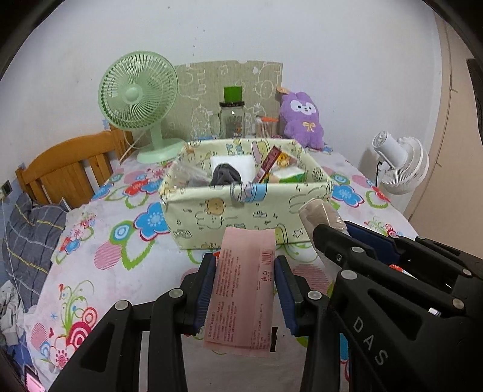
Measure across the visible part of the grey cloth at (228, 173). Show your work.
True size ≈ 3.6 cm
Endpoints: (212, 174), (239, 173)
Size in pixels = √((239 − 212)² + (174 − 173)²) = 27 px
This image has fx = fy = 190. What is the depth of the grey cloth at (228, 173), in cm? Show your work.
Depth = focal length × true size ÷ size in pixels = 190 × 3.6 ÷ 27 = 25.3 cm
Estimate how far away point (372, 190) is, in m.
0.363
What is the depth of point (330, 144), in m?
0.702
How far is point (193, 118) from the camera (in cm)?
58.3
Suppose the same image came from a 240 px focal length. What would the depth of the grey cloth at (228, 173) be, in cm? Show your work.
Depth = focal length × true size ÷ size in pixels = 240 × 3.6 ÷ 27 = 32.0 cm
